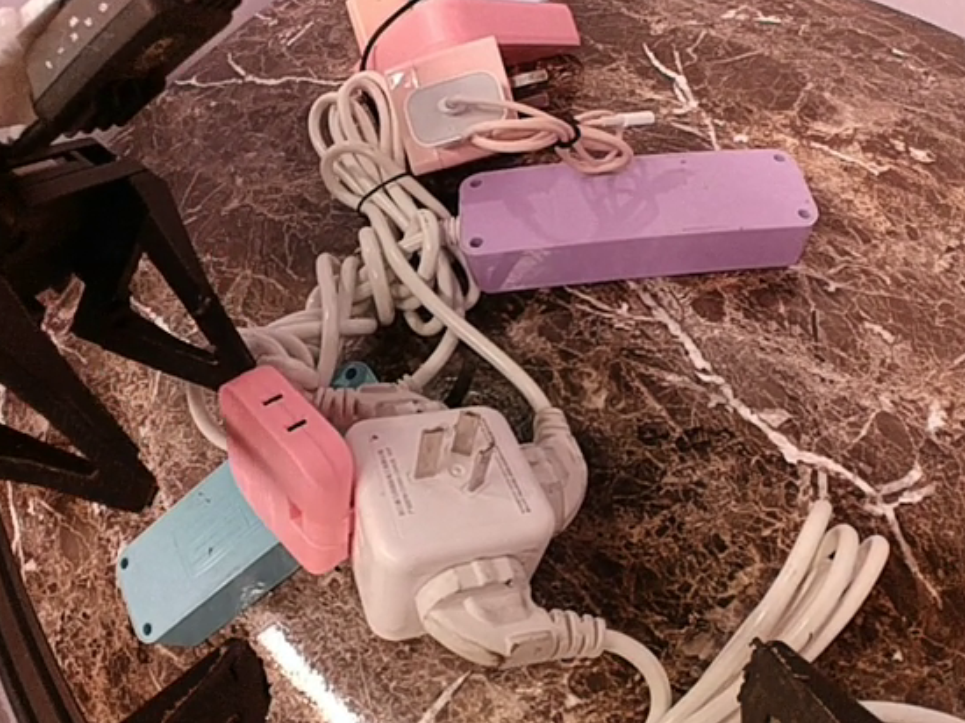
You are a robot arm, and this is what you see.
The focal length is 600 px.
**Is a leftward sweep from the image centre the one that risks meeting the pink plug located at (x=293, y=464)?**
Yes.

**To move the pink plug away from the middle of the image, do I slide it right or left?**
Left.

